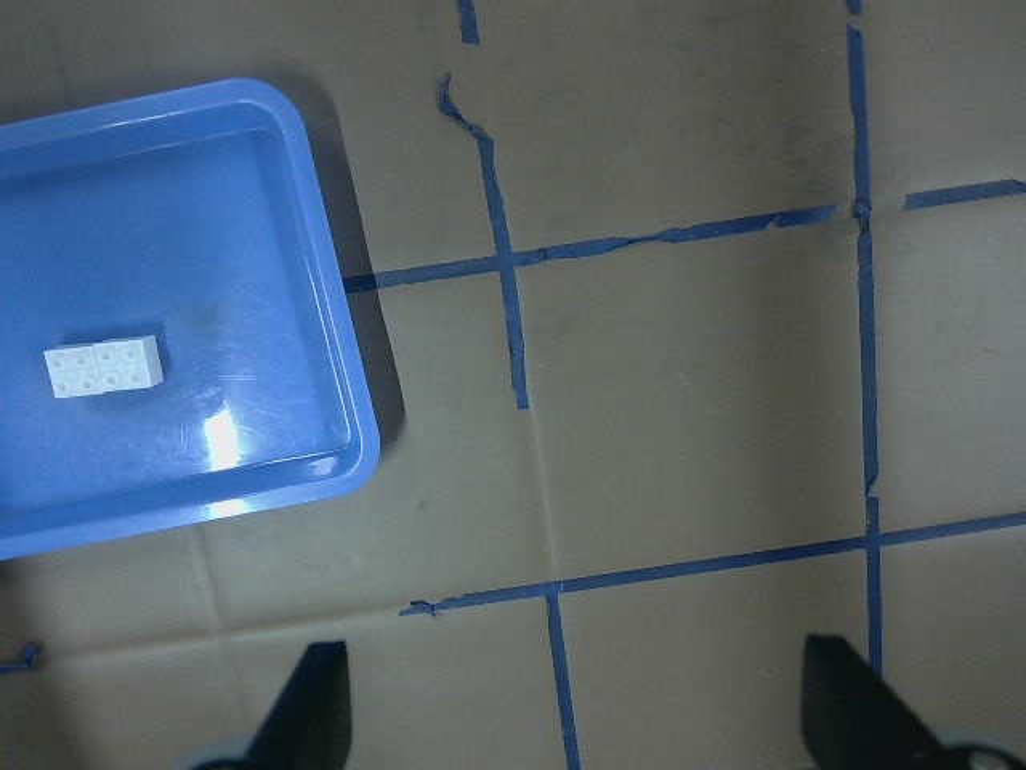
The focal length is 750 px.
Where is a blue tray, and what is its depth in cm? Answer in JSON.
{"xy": [162, 215], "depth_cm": 48.1}
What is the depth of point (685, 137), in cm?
47.6
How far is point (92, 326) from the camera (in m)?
0.497
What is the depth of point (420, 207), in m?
0.482
